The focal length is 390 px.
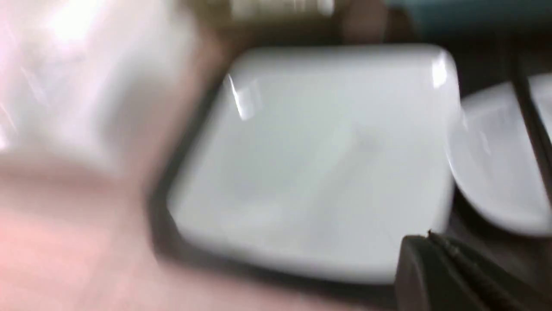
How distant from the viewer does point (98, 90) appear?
0.438m

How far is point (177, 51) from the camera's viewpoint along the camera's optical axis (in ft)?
1.648

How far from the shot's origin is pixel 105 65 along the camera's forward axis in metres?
0.441

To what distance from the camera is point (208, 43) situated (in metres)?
0.503

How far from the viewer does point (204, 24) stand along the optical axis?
50.2 centimetres

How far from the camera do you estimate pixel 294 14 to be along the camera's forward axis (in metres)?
0.455

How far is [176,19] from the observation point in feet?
1.639

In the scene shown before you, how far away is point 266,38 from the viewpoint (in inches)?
18.69

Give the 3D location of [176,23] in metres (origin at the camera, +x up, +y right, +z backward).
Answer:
(0.177, -0.137, -0.499)

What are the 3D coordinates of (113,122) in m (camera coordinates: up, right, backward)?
(0.047, -0.196, -0.452)

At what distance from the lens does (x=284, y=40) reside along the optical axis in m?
0.467

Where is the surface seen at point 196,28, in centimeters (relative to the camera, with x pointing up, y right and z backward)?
(17.2, -11.2, -50.5)
